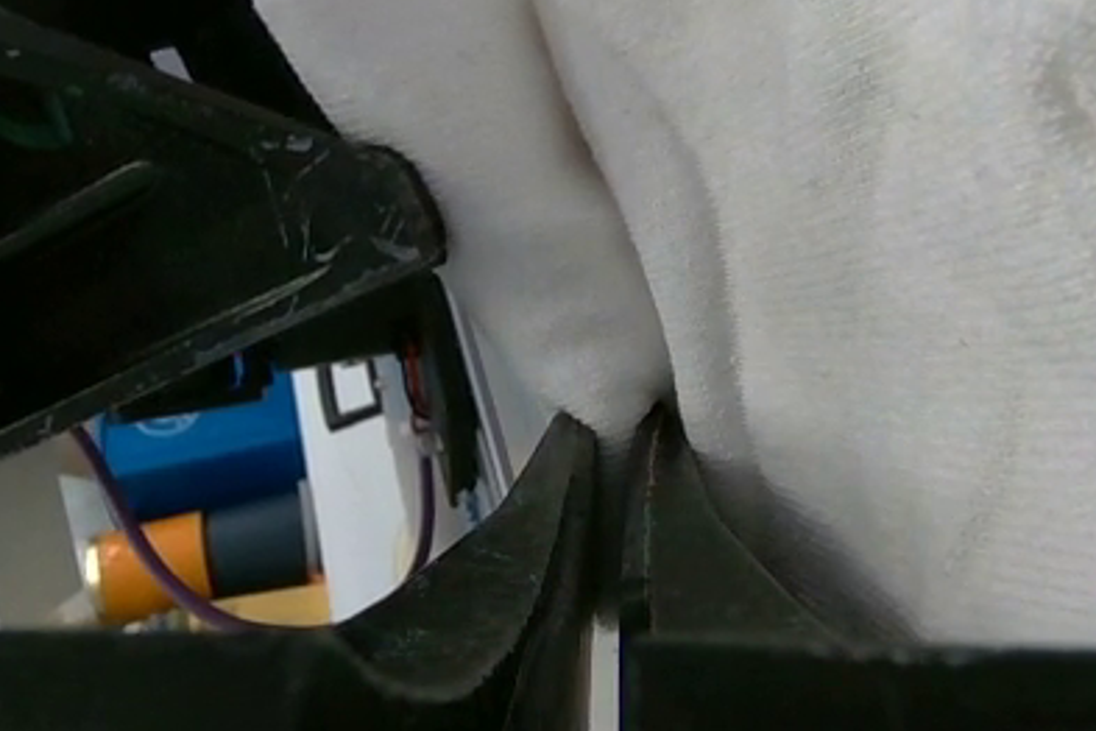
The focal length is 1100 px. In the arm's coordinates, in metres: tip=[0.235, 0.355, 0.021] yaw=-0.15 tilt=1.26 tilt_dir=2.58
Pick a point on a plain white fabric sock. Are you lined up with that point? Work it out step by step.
Plain white fabric sock: at (1036, 124)
Spot straight below the gripper: (695, 423)
Offset right in the image: about 0.058 m
Offset up in the image: about 0.060 m
Image right, in the arm's axes = (cos(yaw), sin(yaw)) = (cos(-0.15), sin(-0.15)) = (0.989, -0.149)
Image up, in the arm's axes = (-sin(yaw), cos(yaw)) = (0.149, 0.989)
Move = offset right * image right + offset up * image up = 0.058 * (0.989, -0.149) + 0.060 * (0.149, 0.989) = (0.066, 0.051) m
New position = tip + move = (0.235, 0.355) + (0.066, 0.051) = (0.301, 0.406) m
Distance to move = sqrt(0.066^2 + 0.051^2) = 0.083 m
Lined up (within 0.02 m)? 0.083 >= 0.02, so no
